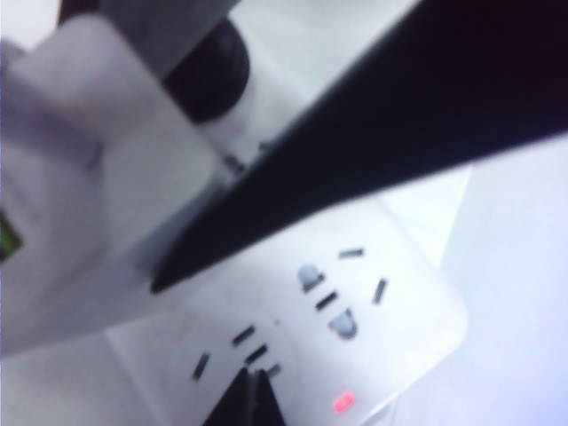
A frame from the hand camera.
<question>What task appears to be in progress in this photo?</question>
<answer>The gripper appears to be handling a white plug or adapter at a power strip.</answer>
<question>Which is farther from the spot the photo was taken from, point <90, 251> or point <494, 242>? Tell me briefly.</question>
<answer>Checking point <90, 251> against point <494, 242>, the farther from the camera turns out to be point <494, 242>.</answer>
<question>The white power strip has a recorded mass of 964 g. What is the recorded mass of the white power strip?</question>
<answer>The recorded mass of the white power strip is 964 g.</answer>
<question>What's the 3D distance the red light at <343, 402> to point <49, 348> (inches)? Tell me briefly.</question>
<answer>The estimated distance from point <49, 348> to the red light at <343, 402> is 4.2 inches.</answer>
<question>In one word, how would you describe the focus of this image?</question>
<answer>Blurry</answer>
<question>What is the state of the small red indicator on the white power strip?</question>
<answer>Lit up</answer>
